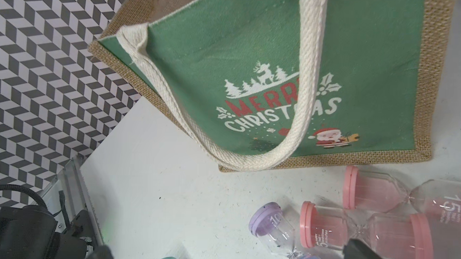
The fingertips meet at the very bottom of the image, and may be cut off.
The side offset from the fingertips to the canvas bag near (221, 62) works out to 0.4 cm to the right.
The estimated depth of the canvas bag near (221, 62) from the camera is 16.4 cm.
